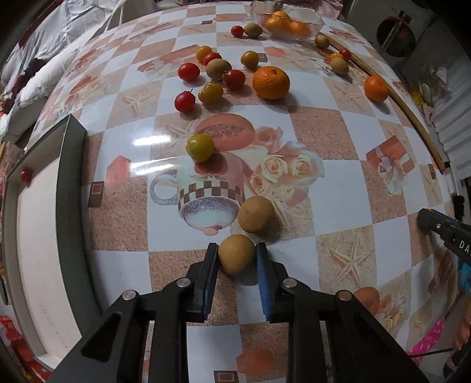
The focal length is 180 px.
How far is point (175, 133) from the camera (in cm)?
14.8
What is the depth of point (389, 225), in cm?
13.3
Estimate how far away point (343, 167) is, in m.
0.145
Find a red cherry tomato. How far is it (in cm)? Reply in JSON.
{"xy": [185, 100], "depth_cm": 14.1}
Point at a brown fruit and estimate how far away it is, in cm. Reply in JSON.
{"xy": [257, 210], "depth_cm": 11.4}
